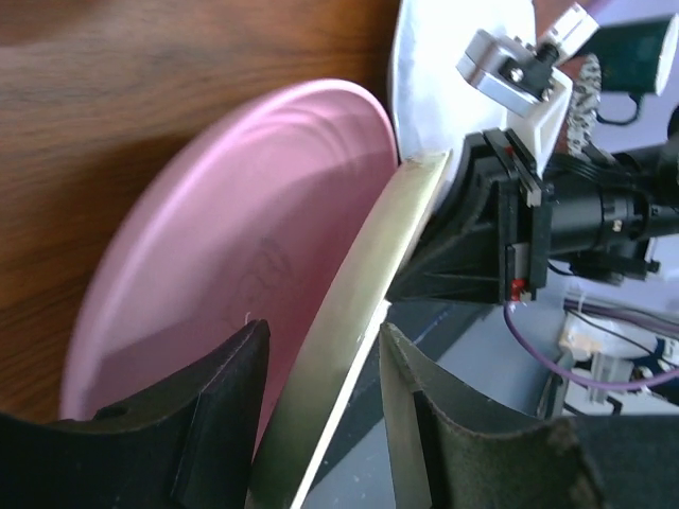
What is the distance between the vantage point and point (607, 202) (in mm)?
234

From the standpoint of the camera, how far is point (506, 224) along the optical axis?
0.236m

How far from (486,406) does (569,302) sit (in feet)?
2.767

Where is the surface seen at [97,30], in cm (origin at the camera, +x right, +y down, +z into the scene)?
(-9.6, -8.7, 15.7)

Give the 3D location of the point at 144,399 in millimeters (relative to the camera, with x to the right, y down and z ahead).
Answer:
(-38, 26, 77)

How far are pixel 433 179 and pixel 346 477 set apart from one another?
0.288 m

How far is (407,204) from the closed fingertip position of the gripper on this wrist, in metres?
0.055

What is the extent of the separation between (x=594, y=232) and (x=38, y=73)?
0.915ft

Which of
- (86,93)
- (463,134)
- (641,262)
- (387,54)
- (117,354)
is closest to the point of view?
(117,354)

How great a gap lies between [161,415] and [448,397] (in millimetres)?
51

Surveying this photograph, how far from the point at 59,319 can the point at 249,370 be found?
10.9 centimetres

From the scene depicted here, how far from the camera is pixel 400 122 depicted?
24.6 centimetres

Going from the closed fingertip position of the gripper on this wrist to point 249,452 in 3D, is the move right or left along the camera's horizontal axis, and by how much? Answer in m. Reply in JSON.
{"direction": "left", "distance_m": 0.018}

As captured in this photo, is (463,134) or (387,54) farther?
(463,134)

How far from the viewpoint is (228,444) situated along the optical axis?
92mm

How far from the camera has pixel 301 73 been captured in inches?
9.14

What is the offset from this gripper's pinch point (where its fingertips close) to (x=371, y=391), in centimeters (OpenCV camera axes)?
(3.0, 9.0, 20.4)

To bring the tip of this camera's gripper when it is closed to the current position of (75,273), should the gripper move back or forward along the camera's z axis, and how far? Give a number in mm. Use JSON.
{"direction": "forward", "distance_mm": 22}

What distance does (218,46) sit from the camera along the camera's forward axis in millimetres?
193

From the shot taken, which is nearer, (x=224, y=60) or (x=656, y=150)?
(x=224, y=60)

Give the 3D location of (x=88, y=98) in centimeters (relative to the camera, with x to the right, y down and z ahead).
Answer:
(-10.1, -6.2, 15.9)

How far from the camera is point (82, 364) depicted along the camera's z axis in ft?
0.380

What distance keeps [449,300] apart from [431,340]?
0.445 ft

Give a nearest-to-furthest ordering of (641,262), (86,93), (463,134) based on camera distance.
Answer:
(86,93)
(463,134)
(641,262)

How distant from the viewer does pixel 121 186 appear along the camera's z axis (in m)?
0.175

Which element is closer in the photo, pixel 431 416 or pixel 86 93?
pixel 431 416

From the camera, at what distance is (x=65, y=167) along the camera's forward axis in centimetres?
15.9
